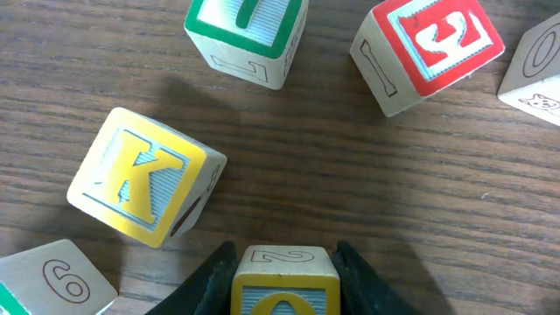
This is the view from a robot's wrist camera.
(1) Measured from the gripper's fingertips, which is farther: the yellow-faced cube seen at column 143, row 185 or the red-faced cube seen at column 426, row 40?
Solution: the red-faced cube
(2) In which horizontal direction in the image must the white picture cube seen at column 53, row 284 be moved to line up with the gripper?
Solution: right
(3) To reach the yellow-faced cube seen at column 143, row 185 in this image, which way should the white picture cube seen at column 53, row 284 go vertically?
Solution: up
